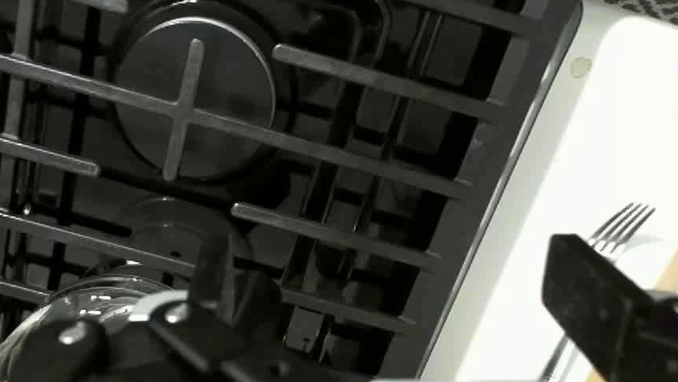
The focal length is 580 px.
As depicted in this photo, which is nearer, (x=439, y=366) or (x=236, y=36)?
(x=236, y=36)

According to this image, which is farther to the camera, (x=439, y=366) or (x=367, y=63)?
(x=439, y=366)

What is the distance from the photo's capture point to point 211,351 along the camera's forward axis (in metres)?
0.099

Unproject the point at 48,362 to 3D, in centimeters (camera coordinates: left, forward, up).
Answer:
(4.9, 9.5, -2.9)

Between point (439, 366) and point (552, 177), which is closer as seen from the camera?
point (552, 177)

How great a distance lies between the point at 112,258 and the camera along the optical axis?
39.6 centimetres

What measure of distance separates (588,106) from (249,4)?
0.225 meters

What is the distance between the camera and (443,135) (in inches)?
15.42

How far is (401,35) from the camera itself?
37.4 centimetres

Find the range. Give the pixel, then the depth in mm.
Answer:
[212,122], 343 mm

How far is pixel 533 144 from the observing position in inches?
15.48

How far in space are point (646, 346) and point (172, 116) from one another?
0.292 m

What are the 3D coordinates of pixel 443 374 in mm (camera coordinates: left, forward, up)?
(-79, 454, -140)

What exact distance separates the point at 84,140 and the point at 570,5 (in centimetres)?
31.5

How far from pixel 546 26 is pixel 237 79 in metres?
0.185

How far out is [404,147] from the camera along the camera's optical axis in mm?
394

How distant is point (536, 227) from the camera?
0.413 metres

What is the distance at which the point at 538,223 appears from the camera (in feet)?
1.353
